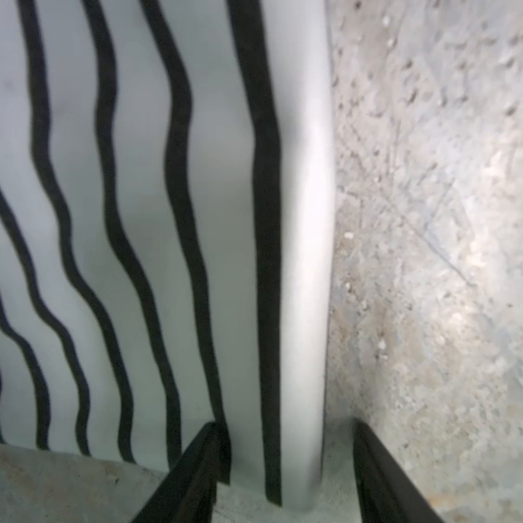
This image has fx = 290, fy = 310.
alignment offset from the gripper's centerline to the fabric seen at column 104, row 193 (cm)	5.0 to the left; 6.8 up
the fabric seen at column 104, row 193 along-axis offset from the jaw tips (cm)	1.7
